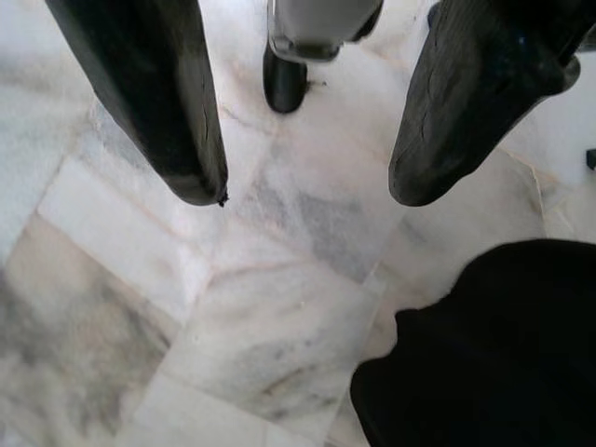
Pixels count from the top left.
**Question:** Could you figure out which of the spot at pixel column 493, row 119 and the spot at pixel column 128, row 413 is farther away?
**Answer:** The spot at pixel column 128, row 413

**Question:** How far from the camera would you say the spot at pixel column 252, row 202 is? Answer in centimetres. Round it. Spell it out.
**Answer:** Sixty-three centimetres

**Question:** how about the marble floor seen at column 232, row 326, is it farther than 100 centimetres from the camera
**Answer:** No

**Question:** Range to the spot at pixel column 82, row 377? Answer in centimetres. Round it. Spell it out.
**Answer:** Sixty-five centimetres

